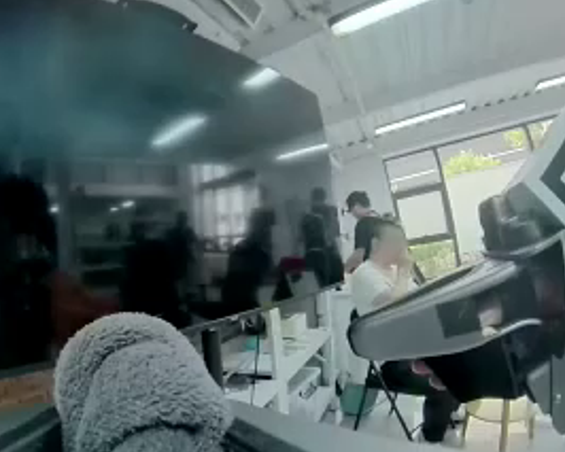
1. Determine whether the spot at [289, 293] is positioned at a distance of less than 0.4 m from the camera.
no
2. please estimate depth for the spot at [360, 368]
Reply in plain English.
The camera is 2.641 m from the spot at [360, 368].
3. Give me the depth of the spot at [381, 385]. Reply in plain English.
About 1.808 m from the camera.
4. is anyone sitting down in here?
yes, a person in a white top is sitting on a chair.
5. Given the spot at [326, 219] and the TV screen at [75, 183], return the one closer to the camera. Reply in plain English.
The TV screen at [75, 183], by the look of it.
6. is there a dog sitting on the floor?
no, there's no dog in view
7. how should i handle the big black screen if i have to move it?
hold it by its edges or frame with a second person helping, and don't press on the front.
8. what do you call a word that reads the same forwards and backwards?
a palindrome
